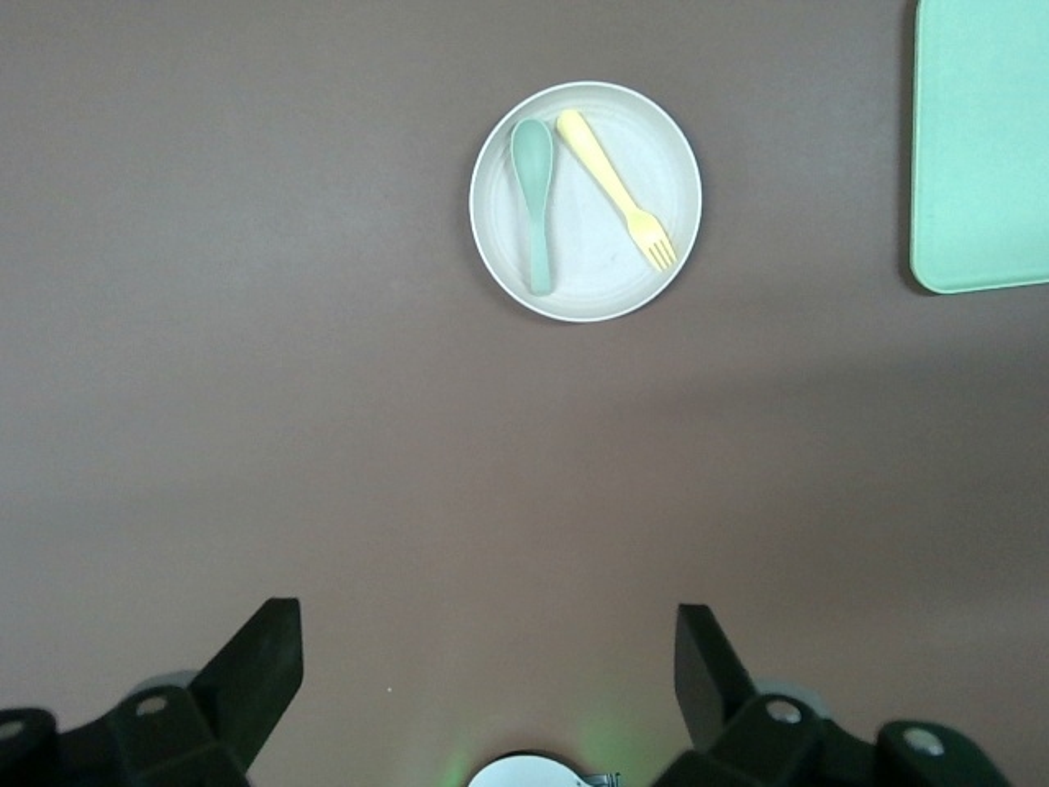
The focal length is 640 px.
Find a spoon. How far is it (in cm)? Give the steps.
Position in the image: (530, 140)
Edge pixels: (531, 120), (531, 291)
Span in the image = 291 - 120 = 171 px
Physical span: about 14.4 cm
Depth = focal length * physical span / span in the image = 640 * 14.4 / 171 = 53.9 cm
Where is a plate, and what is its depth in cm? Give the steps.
Position in the image: (607, 279)
Edge pixels: (585, 82), (585, 320)
Span in the image = 320 - 82 = 238 px
Physical span: about 20.1 cm
Depth = focal length * physical span / span in the image = 640 * 20.1 / 238 = 54.1 cm
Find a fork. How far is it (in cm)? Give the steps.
Position in the image: (646, 230)
Edge pixels: (562, 114), (671, 266)
Span in the image = sqrt((671 - 562)^2 + (266 - 114)^2) = 187 px
Physical span: about 16.1 cm
Depth = focal length * physical span / span in the image = 640 * 16.1 / 187 = 55.1 cm
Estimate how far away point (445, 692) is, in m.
0.688
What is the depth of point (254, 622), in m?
0.137
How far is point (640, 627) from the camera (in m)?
0.663
